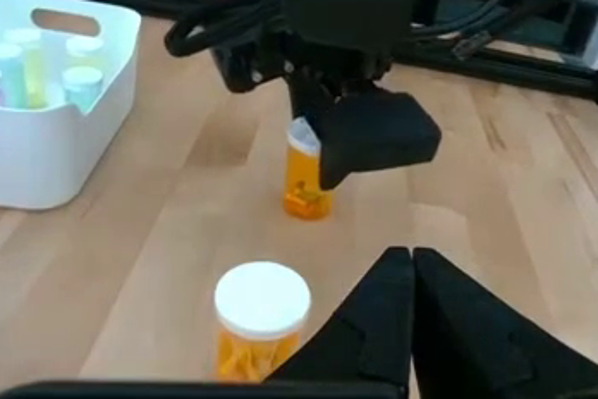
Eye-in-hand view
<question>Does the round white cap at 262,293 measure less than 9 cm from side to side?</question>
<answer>Yes.</answer>
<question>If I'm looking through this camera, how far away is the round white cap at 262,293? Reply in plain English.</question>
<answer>I'd estimate 26.6 cm.</answer>
